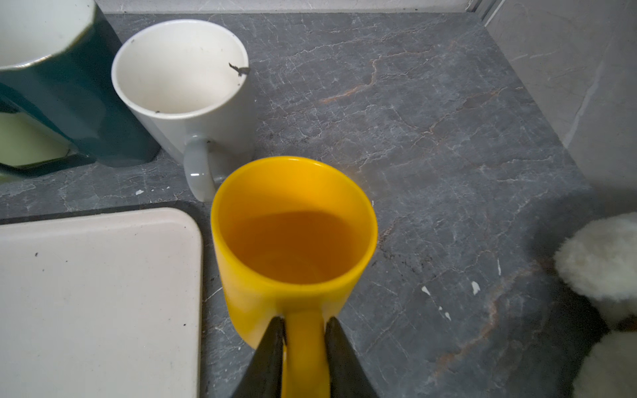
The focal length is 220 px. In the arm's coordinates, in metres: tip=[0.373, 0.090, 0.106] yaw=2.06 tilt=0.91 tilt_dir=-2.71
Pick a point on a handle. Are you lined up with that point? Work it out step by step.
Handle: at (306, 375)
Going straight down, the gripper lands at: (308, 326)
Gap right in the image: about -0.003 m
Gap up in the image: about -0.011 m
Image right, in the arm's axes = (cos(yaw), sin(yaw)) = (cos(2.06), sin(2.06)) = (-0.470, 0.883)
Image up, in the arm's axes = (-sin(yaw), cos(yaw)) = (-0.883, -0.470)
Move = gap right * image right + gap up * image up = -0.003 * (-0.470, 0.883) + (-0.011) * (-0.883, -0.470) = (0.011, 0.003) m
New position = tip + move = (0.373, 0.090) + (0.011, 0.003) = (0.384, 0.093) m
Distance to move = sqrt(0.011^2 + 0.003^2) = 0.011 m
Lined up (within 0.02 m)? 0.011 < 0.02, so yes
